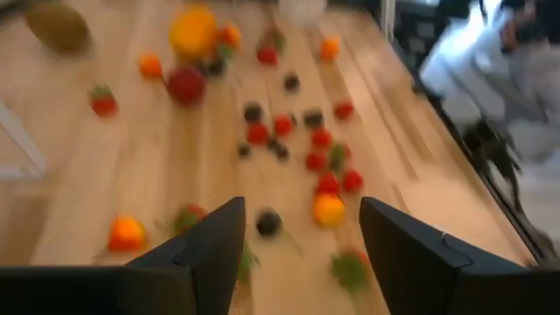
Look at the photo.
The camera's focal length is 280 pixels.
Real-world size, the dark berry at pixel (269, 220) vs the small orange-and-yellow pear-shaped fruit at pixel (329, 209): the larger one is the small orange-and-yellow pear-shaped fruit.
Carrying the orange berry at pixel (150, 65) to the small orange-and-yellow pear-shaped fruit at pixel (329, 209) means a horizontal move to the right in the frame.
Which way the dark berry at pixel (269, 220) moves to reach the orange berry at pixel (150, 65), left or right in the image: left.
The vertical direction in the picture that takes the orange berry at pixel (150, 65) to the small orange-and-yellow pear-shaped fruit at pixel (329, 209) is down.
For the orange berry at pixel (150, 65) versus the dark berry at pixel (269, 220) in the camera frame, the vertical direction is up.
